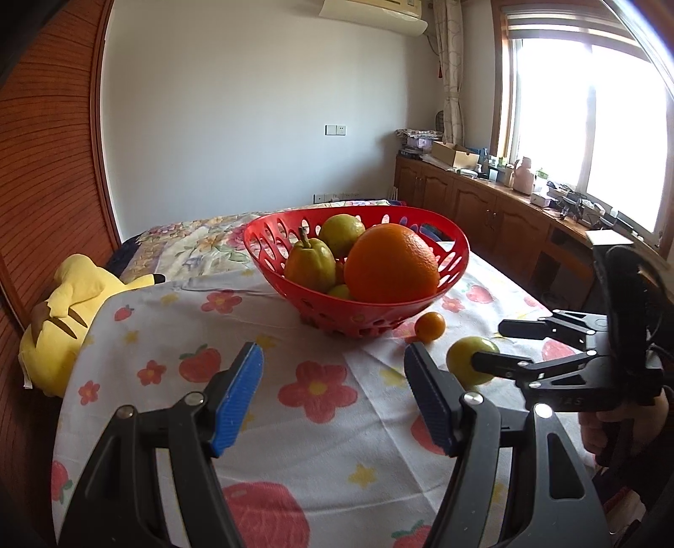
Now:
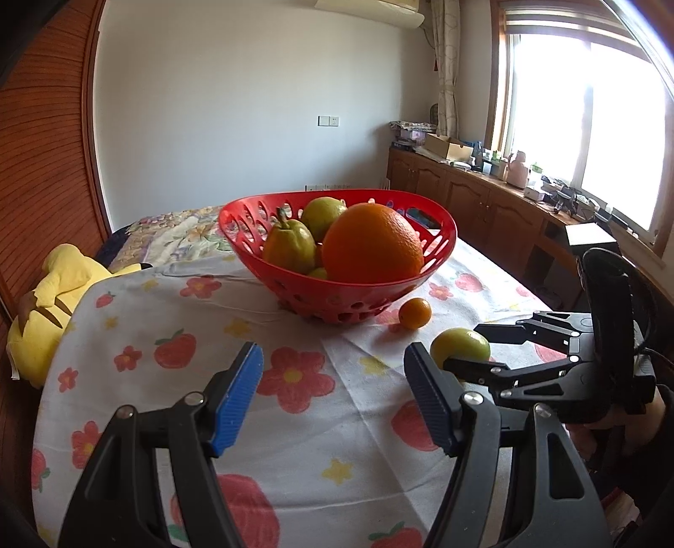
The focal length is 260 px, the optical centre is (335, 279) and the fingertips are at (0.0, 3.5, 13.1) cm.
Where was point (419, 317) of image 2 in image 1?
[434, 330]
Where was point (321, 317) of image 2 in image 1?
[343, 332]
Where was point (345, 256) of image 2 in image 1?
[366, 276]
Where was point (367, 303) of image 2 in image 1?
[388, 320]
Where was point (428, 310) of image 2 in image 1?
[442, 323]
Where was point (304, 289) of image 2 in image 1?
[329, 308]
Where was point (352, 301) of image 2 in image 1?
[374, 318]
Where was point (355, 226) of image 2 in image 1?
[376, 248]
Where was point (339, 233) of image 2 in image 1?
[361, 255]
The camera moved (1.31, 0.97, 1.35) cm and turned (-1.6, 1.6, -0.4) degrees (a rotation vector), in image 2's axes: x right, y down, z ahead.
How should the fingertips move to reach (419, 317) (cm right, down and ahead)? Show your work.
Match in image 1: (434, 330)
Lens distortion: small
Without the rotation = (434, 330) rotated by (1.6, -1.6, 0.4) degrees = (425, 323)
Parallax in x = 425 - 419 = 6 px, too small to triangulate
Estimated depth ≈ 24.9 cm
Right of the camera ≈ 8.5 cm
Down from the camera ≈ 3.8 cm
From the fingertips = (right, down, depth) - fingertips = (8.5, 3.8, 24.9) - (0.0, 3.5, 13.1) = (8.5, 0.3, 11.8) cm
Would the fingertips close on that exact spot? no
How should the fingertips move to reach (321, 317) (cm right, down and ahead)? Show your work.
Match in image 1: (343, 332)
Lens distortion: small
Without the rotation = (343, 332) rotated by (1.6, -1.6, 0.4) degrees = (335, 324)
Parallax in x = 335 - 321 = 14 px
Pixels from centre = 335 - 335 = 0 px
Depth = (focal length · move right - pixels from centre · move ahead) / parallax = (260 · 1.31 - 0 · 1.35) / 14 = (340.6 - 0) / 14 = 340.6 / 14 = 24.3 cm
Right of the camera = (x - centre x) · depth / focal length = (321 - 335) · 24.3 / 260 = -1.3 cm
Down from the camera = (y - centre y) · depth / focal length = (317 - 279) · 24.3 / 260 = 3.6 cm
From the fingertips = (right, down, depth) - fingertips = (-1.3, 3.6, 24.3) - (0.0, 3.5, 13.1) = (-1.3, 0.1, 11.2) cm
Would the fingertips close on that exact spot? no
